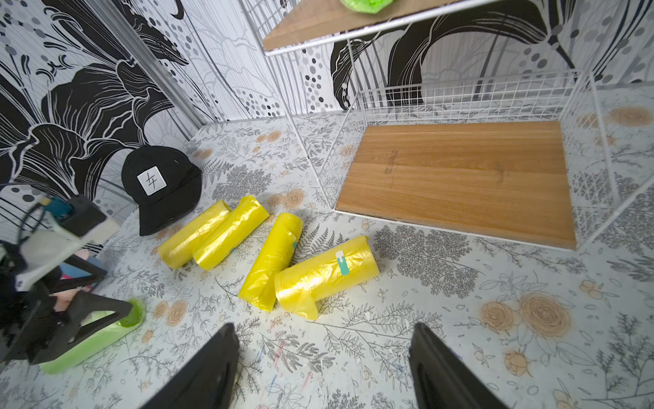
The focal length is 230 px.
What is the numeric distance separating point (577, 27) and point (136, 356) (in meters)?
0.81

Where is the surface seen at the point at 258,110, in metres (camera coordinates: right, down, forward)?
(-0.196, -0.261, 0.683)

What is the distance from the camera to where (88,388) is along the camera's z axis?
14.17 inches

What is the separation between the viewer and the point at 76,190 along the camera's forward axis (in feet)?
1.84

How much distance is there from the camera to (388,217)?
0.34 metres

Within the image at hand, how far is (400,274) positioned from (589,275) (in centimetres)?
18.6

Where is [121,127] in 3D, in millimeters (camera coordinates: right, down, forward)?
(-554, -197, 626)

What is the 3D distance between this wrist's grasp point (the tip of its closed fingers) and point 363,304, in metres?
0.22

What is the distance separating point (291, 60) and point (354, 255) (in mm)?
462

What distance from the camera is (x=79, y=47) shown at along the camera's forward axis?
0.54 meters

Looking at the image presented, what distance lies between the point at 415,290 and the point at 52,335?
0.40m

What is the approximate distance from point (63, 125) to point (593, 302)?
3.140ft

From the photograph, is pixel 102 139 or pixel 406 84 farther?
pixel 102 139

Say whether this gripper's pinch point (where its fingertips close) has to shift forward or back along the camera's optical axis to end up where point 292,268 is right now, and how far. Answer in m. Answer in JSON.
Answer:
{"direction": "forward", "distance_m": 0.210}

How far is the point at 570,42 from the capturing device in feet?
1.14

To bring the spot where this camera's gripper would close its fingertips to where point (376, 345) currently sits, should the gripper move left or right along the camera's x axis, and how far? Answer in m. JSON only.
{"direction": "right", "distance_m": 0.061}

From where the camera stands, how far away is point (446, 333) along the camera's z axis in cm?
24.9

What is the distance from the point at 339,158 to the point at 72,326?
0.42m

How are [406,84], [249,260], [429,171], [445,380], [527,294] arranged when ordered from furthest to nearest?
[406,84]
[249,260]
[429,171]
[527,294]
[445,380]

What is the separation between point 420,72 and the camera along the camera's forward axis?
1.486ft

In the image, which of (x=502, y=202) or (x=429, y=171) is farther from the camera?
(x=429, y=171)

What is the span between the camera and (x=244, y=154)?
586mm

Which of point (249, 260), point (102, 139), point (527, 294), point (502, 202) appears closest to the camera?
point (527, 294)

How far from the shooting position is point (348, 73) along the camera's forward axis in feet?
1.66

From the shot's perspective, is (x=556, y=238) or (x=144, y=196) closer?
(x=556, y=238)

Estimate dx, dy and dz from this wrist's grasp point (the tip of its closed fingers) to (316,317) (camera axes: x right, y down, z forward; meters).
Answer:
(-0.010, 0.081, 0.192)

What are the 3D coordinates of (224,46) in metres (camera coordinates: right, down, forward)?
(-0.242, -0.361, 0.560)
